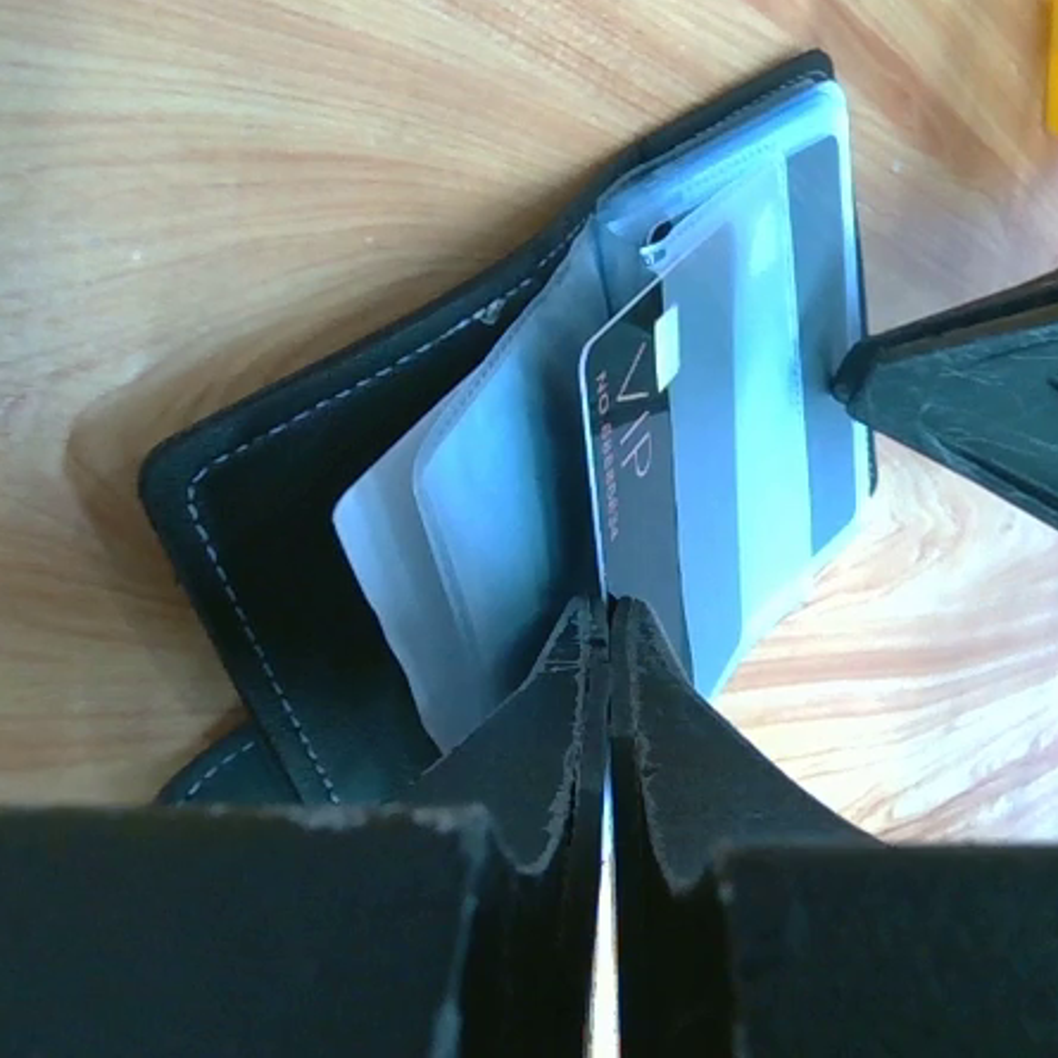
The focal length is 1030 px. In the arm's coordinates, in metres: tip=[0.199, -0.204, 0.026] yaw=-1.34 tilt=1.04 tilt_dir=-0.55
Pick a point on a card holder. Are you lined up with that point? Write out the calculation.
Card holder: pixel (246, 476)
Where the gripper would land if it went straight down: (497, 585)
Error right in the image ≈ -0.048 m
Error up in the image ≈ 0.027 m
Image right, in the arm's axes = (cos(yaw), sin(yaw)) = (cos(-1.34), sin(-1.34)) = (0.229, -0.973)
Image up, in the arm's axes = (-sin(yaw), cos(yaw)) = (0.973, 0.229)
Move = error right * image right + error up * image up = -0.048 * (0.229, -0.973) + 0.027 * (0.973, 0.229) = (0.015, 0.053) m
Target = tip + move = (0.199, -0.204) + (0.015, 0.053) = (0.214, -0.151) m
Length of the move = sqrt(0.015^2 + 0.053^2) = 0.055 m
Lined up (within 0.02 m)? 0.055 >= 0.02, so no
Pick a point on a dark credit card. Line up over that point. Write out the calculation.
Dark credit card: pixel (631, 355)
Where the gripper would land if it went straight down: (497, 585)
Error right in the image ≈ 0.005 m
Error up in the image ≈ 0.038 m
Image right, in the arm's axes = (cos(yaw), sin(yaw)) = (cos(-1.34), sin(-1.34)) = (0.229, -0.973)
Image up, in the arm's axes = (-sin(yaw), cos(yaw)) = (0.973, 0.229)
Move = error right * image right + error up * image up = 0.005 * (0.229, -0.973) + 0.038 * (0.973, 0.229) = (0.038, 0.004) m
Target = tip + move = (0.199, -0.204) + (0.038, 0.004) = (0.237, -0.200) m
Length of the move = sqrt(0.038^2 + 0.004^2) = 0.038 m
Lined up to begin with (within 0.02 m)? 0.038 >= 0.02, so no
